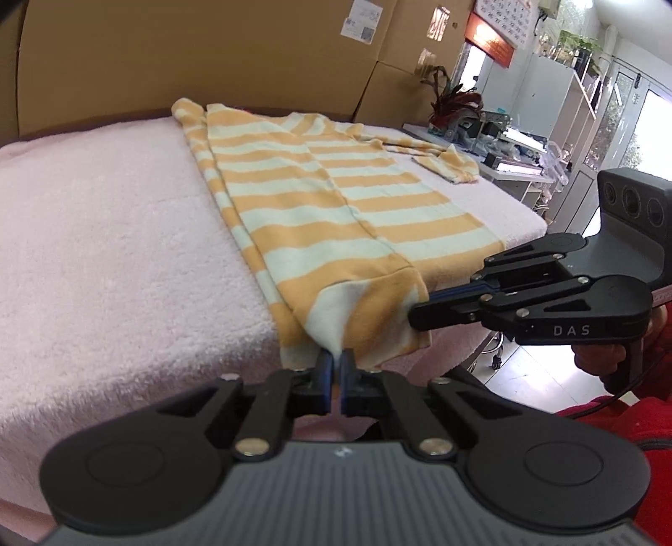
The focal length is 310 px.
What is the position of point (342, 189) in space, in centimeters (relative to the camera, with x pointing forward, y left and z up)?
(30.5, 0.3, 9.1)

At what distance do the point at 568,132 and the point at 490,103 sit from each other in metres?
0.564

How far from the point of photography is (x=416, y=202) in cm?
33.3

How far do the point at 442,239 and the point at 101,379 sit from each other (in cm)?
28.3

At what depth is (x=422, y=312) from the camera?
17.7 centimetres

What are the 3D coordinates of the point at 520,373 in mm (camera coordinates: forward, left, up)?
(1228, -796, -419)

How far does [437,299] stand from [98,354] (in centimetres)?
18.7

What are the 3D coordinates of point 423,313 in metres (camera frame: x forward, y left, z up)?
(0.177, -0.045, -0.019)

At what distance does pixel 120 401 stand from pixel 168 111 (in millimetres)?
483

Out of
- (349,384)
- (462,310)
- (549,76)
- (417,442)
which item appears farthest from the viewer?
(549,76)

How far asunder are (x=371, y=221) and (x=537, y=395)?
134.6 cm

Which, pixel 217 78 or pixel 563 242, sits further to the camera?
pixel 217 78

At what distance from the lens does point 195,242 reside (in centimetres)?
19.9

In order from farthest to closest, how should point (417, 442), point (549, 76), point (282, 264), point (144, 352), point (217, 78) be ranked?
point (549, 76), point (217, 78), point (282, 264), point (144, 352), point (417, 442)

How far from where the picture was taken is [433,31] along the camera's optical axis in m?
0.574

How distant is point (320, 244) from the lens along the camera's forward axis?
8.30 inches

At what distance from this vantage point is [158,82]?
0.356 metres

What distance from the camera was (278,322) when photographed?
164 mm

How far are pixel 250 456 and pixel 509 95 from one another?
4.661ft

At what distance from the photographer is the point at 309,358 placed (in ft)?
0.543

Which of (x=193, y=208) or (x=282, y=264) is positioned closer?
(x=282, y=264)

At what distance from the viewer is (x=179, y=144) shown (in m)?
0.320

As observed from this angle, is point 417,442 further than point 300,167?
No
